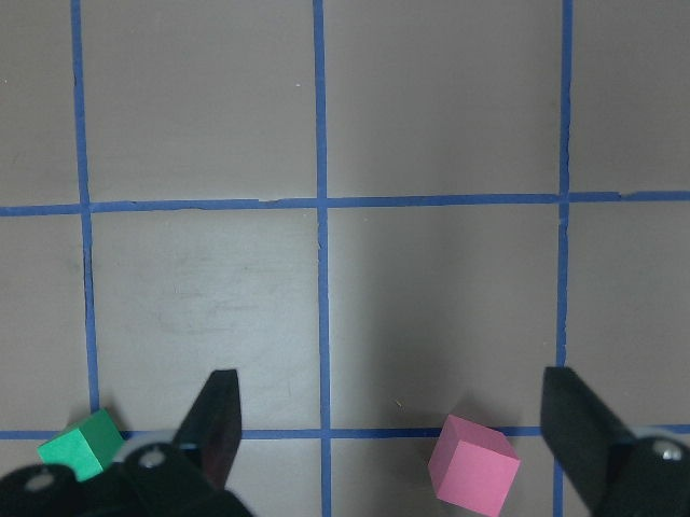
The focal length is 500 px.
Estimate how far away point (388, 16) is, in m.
0.487
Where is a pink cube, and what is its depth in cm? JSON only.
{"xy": [472, 465], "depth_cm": 46.0}
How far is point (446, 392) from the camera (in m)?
0.517
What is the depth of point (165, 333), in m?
0.516
